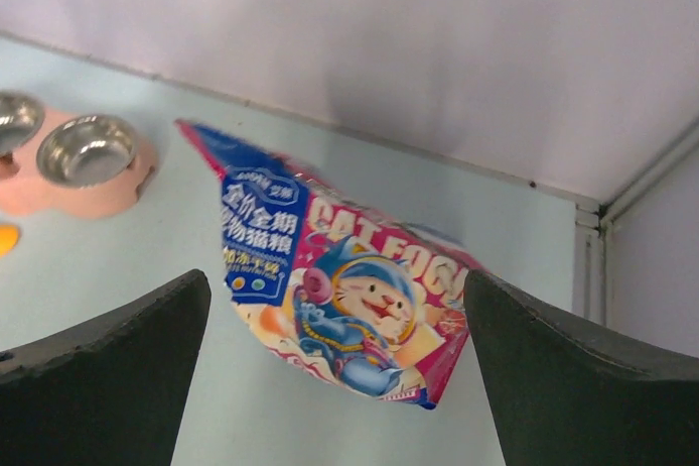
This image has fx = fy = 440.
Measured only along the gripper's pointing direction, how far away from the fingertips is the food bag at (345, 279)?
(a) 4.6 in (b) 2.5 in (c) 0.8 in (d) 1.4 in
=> a
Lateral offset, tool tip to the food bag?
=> Right 0.4 in.
